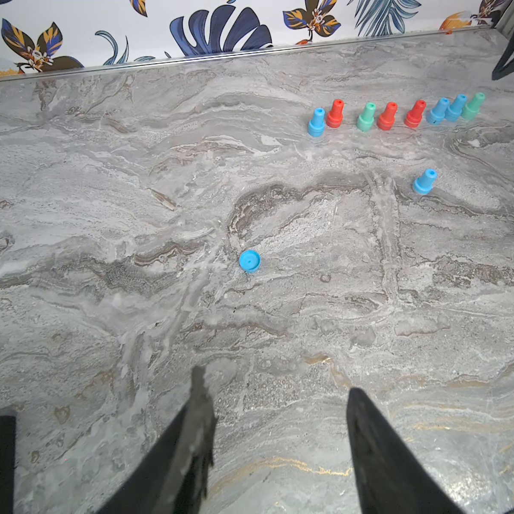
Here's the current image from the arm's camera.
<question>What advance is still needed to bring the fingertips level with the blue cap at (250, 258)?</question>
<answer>0.250 m.</answer>
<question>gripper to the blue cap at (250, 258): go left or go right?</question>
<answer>Left.</answer>
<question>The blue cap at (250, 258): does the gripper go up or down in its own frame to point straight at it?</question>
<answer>Down.</answer>
